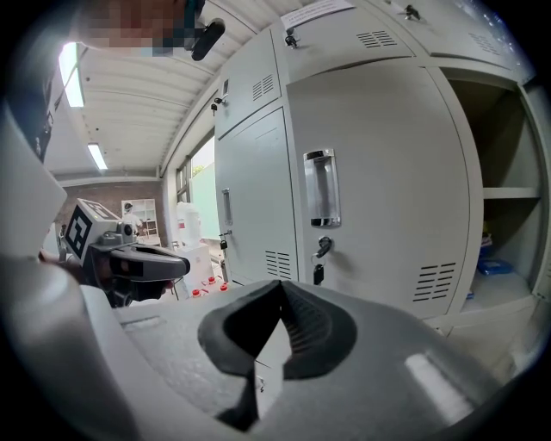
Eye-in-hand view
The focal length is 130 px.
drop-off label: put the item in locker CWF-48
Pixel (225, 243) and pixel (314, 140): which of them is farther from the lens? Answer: Pixel (225, 243).
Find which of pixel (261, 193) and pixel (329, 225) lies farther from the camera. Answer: Pixel (261, 193).
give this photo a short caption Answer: gripper in front of grey metal lockers
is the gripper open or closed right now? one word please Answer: open
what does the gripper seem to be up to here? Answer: maybe opening or closing a locker
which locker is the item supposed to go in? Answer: locker CWF-48
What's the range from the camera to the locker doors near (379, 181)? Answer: 5.5 inches.
